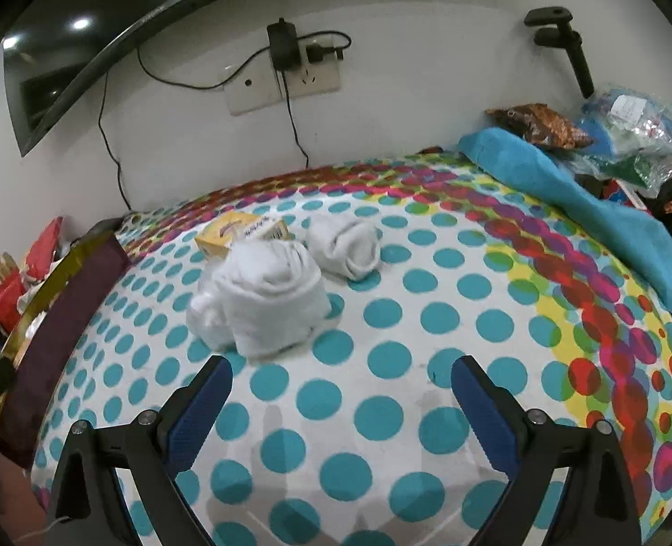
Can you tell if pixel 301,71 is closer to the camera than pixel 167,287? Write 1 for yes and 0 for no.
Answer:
0
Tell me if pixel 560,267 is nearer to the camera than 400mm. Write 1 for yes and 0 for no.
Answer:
1
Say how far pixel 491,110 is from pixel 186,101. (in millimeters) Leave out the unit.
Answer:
480
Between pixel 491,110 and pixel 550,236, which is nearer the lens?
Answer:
pixel 550,236
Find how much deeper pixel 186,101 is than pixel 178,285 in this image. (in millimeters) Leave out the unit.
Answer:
91
